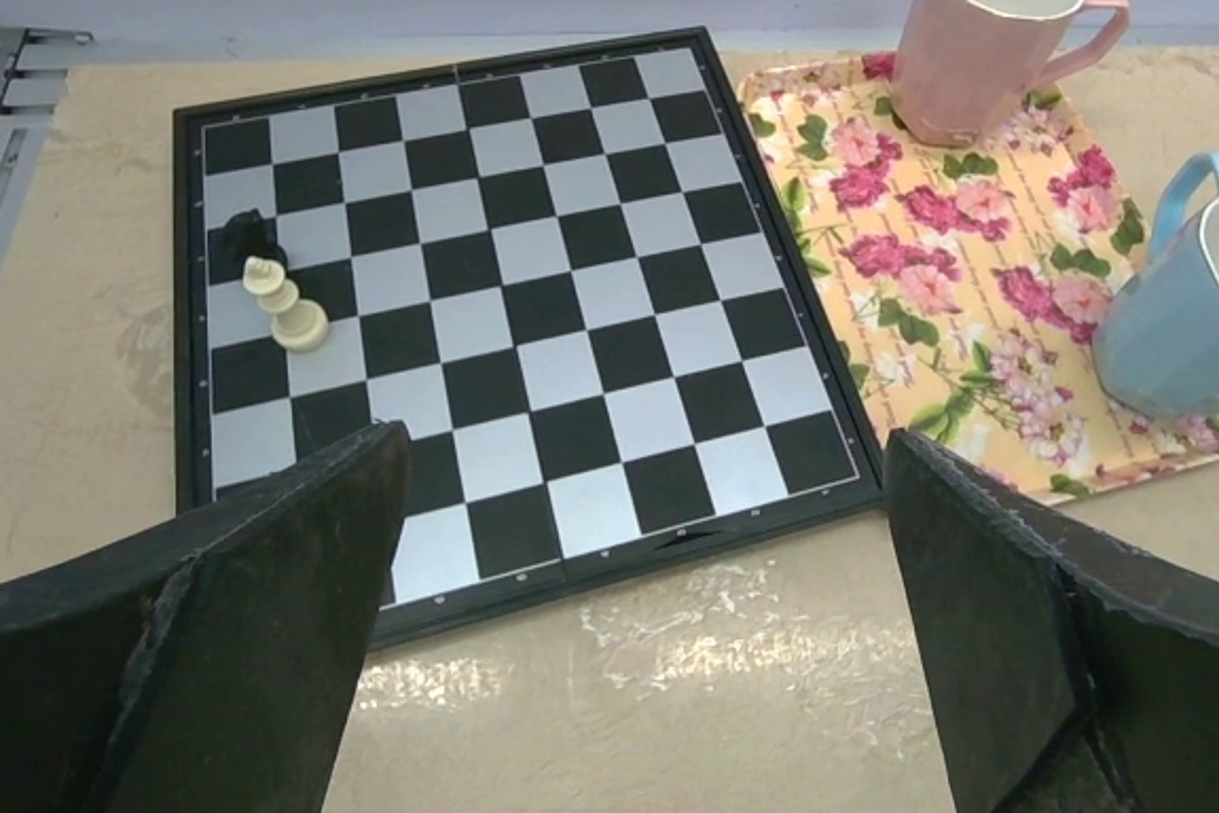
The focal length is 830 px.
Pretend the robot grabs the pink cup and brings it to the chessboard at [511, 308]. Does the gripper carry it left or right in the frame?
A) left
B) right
A)
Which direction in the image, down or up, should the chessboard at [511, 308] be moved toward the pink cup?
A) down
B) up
B)
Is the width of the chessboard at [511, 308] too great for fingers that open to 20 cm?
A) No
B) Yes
B)
